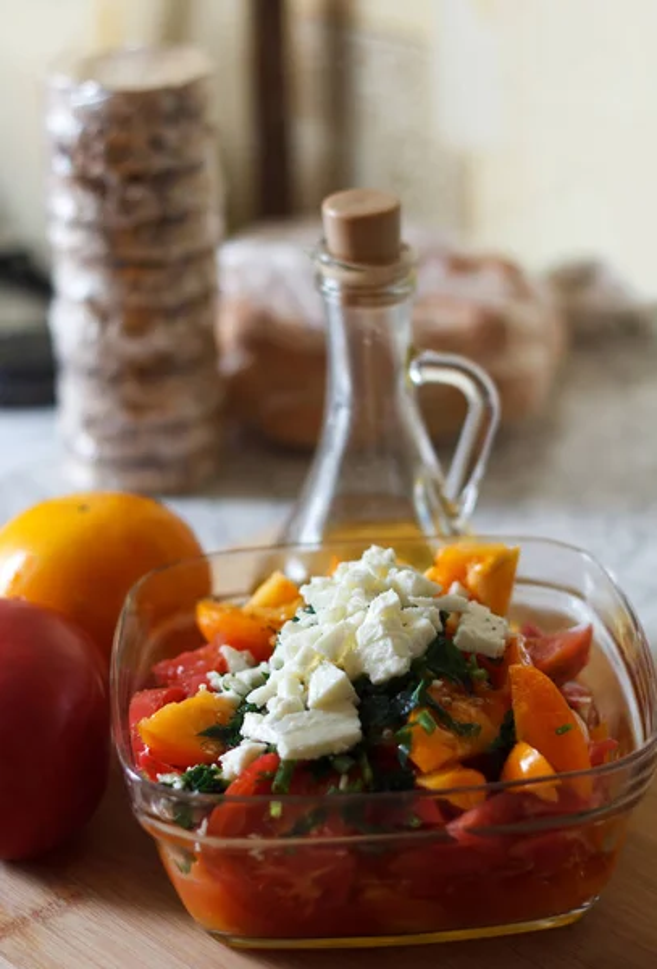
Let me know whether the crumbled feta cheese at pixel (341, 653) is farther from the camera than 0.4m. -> Yes.
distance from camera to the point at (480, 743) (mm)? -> It's roughly 692mm from the lens.
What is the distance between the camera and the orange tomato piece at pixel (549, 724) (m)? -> 0.694m, roughly.
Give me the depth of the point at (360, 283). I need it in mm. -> About 849mm from the camera.
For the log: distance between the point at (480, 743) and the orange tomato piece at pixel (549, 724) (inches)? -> 0.9in or so.
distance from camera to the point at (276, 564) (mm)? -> It's 842mm away.
